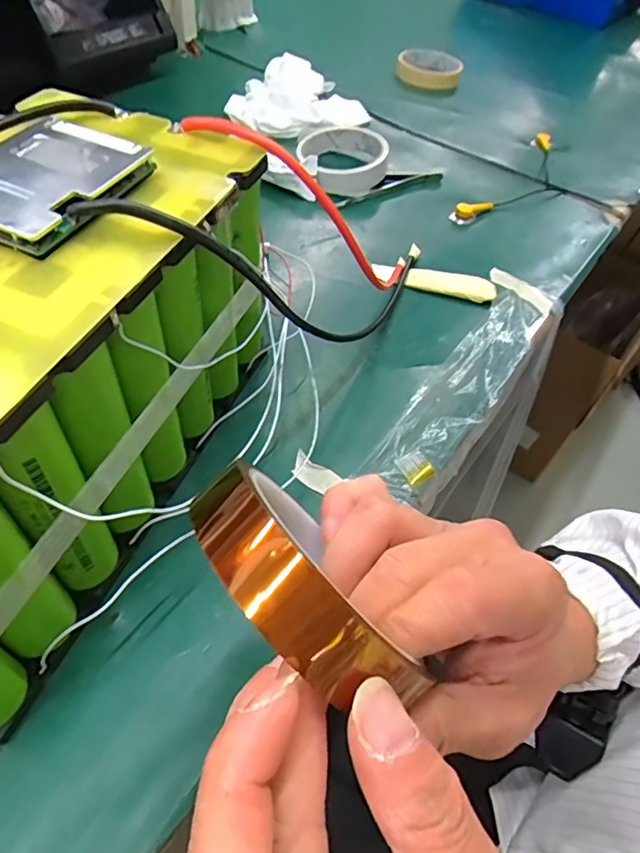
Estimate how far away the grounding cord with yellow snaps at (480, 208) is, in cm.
58.0
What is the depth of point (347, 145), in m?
0.535
